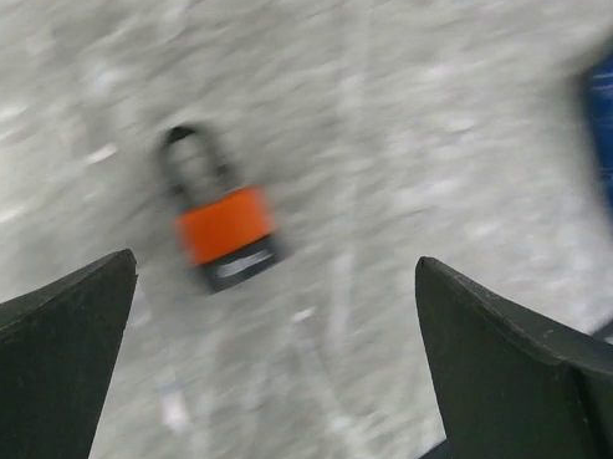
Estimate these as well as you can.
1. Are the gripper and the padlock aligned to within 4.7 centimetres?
No.
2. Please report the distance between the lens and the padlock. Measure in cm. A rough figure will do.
24 centimetres.
